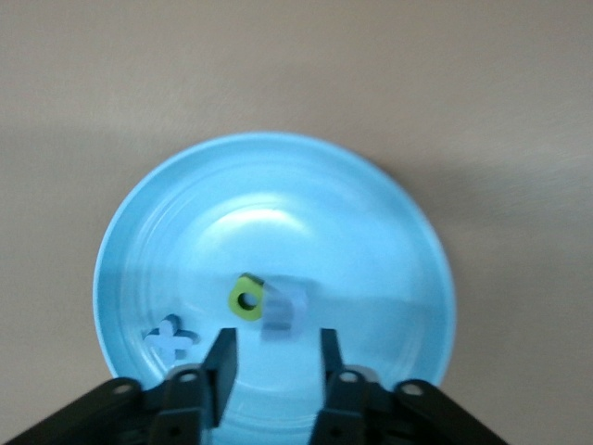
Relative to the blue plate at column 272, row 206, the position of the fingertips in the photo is lower.
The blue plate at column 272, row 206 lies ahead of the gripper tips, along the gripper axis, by 4.4 centimetres.
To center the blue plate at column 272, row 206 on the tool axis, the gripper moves 0.5 centimetres left and 7.0 centimetres up.
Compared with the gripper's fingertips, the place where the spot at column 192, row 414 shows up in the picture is lower.
